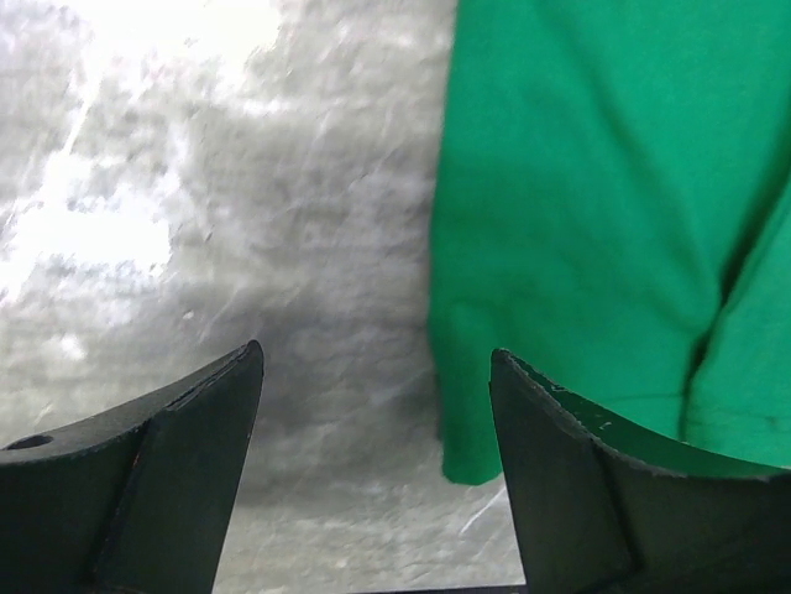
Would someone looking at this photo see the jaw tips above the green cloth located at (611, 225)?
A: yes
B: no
B
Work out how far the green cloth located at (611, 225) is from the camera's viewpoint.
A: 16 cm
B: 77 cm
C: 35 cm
A
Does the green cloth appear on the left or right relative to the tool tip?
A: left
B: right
B
